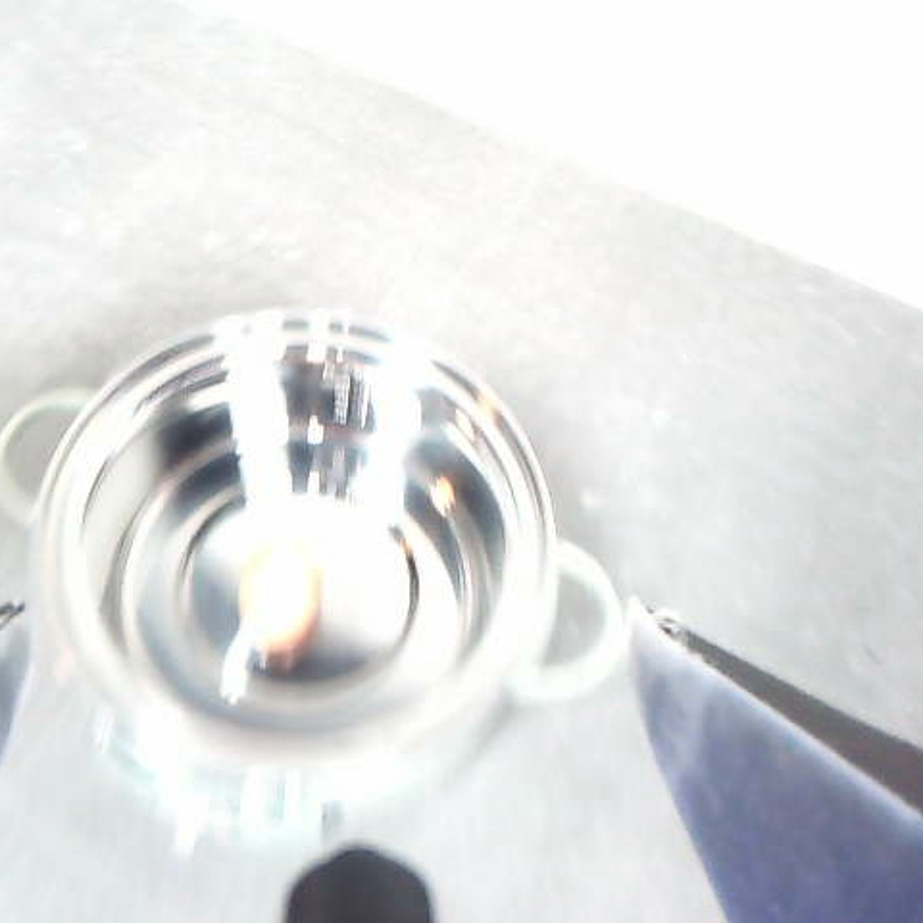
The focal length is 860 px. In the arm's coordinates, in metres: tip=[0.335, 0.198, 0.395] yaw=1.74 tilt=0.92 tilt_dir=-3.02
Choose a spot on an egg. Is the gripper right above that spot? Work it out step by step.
Egg: at (279, 595)
Going straight down, the gripper lands at: (295, 880)
Offset right in the image ≈ -0.016 m
Offset up in the image ≈ 0.147 m
Image right, in the arm's axes = (cos(yaw), sin(yaw)) = (cos(1.74), sin(1.74)) = (-0.168, 0.986)
Image up, in the arm's axes = (-sin(yaw), cos(yaw)) = (-0.986, -0.168)
Move = offset right × image right + offset up × image up = -0.016 × (-0.168, 0.986) + 0.147 × (-0.986, -0.168) = (-0.142, -0.040) m
New position = tip + move = (0.335, 0.198) + (-0.142, -0.040) = (0.193, 0.158) m
Length of the move = √((-0.142)² + (-0.040)²) = 0.148 m
Lined up (within 0.02 m)? 0.148 ≥ 0.02, so no
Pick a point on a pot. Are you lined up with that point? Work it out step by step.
Pot: at (64, 560)
Going straight down, the gripper lands at: (295, 880)
Offset right in the image ≈ -0.112 m
Offset up in the image ≈ 0.118 m
Image right, in the arm's axes = (cos(yaw), sin(yaw)) = (cos(1.74), sin(1.74)) = (-0.168, 0.986)
Image up, in the arm's axes = (-sin(yaw), cos(yaw)) = (-0.986, -0.168)
Move = offset right × image right + offset up × image up = -0.112 × (-0.168, 0.986) + 0.118 × (-0.986, -0.168) = (-0.098, -0.130) m
New position = tip + move = (0.335, 0.198) + (-0.098, -0.130) = (0.237, 0.068) m
Length of the move = √((-0.098)² + (-0.130)²) = 0.163 m
Lined up (within 0.02 m)? 0.163 ≥ 0.02, so no
